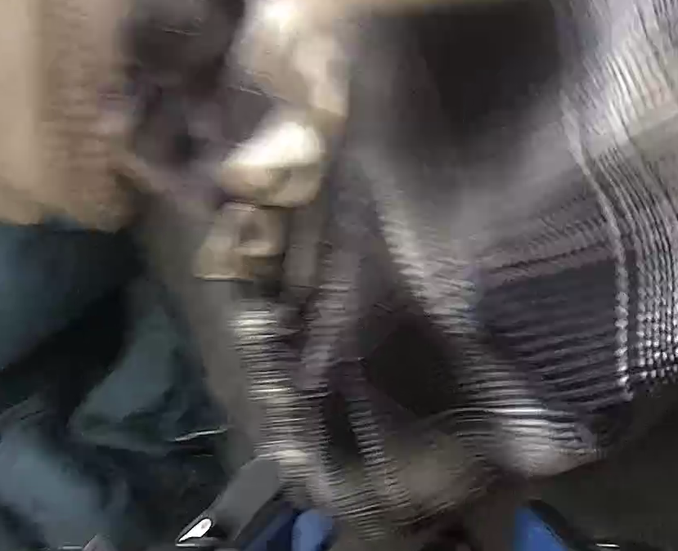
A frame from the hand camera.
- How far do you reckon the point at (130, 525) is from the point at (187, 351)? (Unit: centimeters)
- Somewhere around 19.2 cm.
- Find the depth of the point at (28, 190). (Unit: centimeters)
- 49.1 cm from the camera.
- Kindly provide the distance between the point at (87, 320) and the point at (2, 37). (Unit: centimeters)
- Around 31.8 cm.
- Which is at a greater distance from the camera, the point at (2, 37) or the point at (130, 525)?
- It would be the point at (130, 525).
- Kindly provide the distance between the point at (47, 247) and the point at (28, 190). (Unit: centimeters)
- It comes to 8.1 cm.
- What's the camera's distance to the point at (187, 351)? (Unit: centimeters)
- The camera is 54.3 cm from the point at (187, 351).
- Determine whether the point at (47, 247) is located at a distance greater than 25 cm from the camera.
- Yes.
